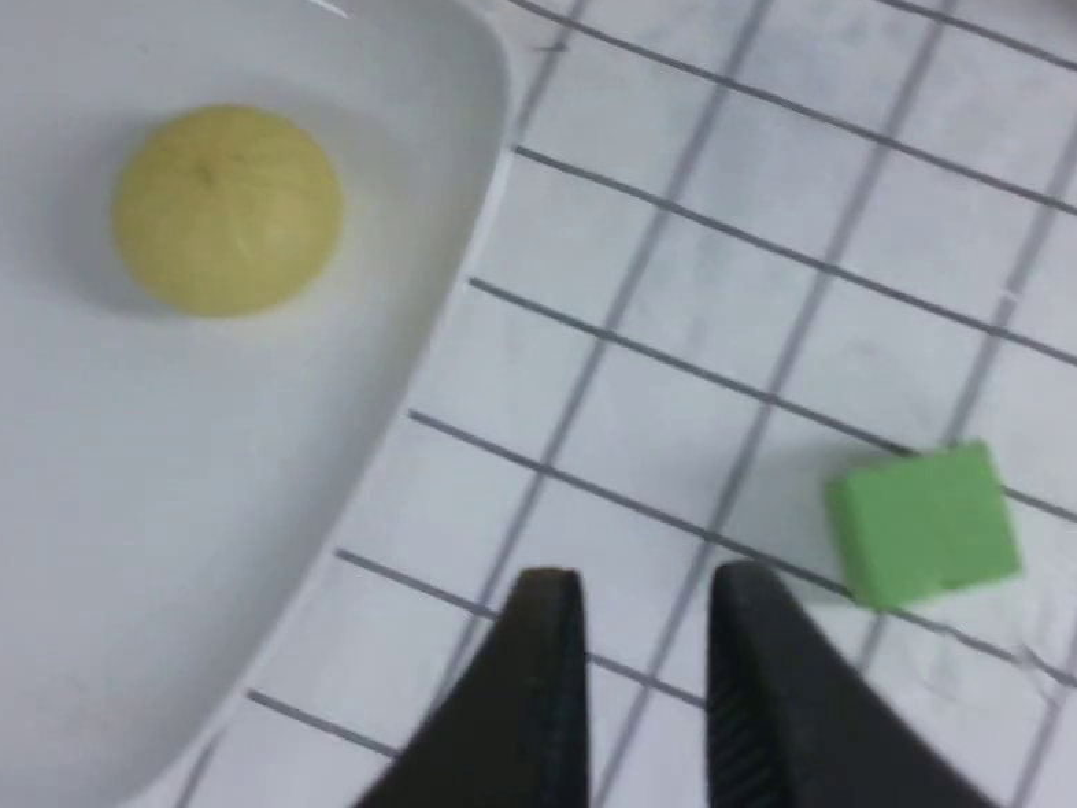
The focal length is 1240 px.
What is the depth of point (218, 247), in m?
0.299
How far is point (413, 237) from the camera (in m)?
0.335
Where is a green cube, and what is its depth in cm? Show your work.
Position in the image: (918, 508)
Opposite edges: (903, 459), (939, 594)
Apparent size = sqrt((939 - 903)^2 + (594 - 459)^2) = 140 px
Actual size: about 3.2 cm
Depth = focal length * actual size / apparent size = 1240 * 3.2 / 140 = 28.3 cm
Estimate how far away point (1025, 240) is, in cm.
33.9
